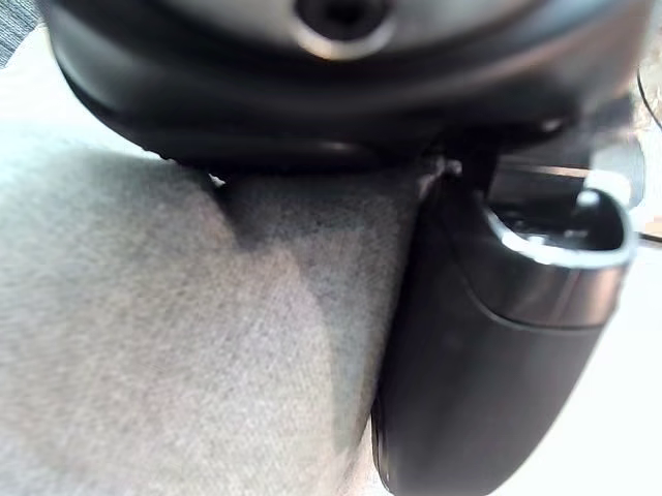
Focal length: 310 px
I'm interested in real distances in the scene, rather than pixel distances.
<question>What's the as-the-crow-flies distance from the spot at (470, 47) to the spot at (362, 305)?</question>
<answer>0.045 m.</answer>
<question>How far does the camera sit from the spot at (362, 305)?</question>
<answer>0.063 m.</answer>
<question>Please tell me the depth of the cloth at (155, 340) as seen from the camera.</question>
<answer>0.056 m.</answer>
